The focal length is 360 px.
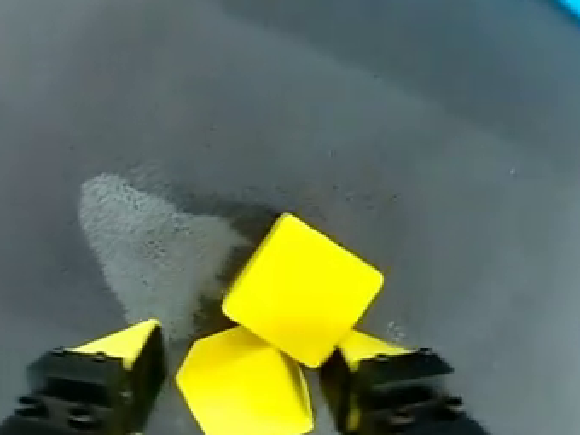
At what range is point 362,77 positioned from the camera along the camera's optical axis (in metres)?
0.117

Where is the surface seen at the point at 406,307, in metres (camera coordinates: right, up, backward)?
(0.042, -0.032, -0.121)

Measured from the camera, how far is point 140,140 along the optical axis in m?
0.113

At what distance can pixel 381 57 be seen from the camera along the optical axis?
117mm

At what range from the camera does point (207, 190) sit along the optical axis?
0.378 ft

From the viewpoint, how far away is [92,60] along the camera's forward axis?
0.111 metres

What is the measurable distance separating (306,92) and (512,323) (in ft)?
0.403

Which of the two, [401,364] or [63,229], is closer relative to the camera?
[401,364]

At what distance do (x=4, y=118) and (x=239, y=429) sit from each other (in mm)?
146

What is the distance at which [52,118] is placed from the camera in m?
0.111

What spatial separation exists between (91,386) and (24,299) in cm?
7.7

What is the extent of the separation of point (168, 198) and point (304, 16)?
8.1cm

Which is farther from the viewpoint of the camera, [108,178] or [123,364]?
[108,178]

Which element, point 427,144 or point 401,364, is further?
point 427,144

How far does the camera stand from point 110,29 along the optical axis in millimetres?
111

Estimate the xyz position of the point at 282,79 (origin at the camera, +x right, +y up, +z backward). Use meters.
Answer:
(-0.002, 0.047, -0.115)

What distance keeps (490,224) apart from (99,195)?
0.470 ft

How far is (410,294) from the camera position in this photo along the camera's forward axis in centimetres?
12.0

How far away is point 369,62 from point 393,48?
0.038ft

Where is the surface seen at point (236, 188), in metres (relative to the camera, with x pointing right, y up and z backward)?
(-0.017, 0.009, -0.116)

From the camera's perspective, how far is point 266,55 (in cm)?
11.5
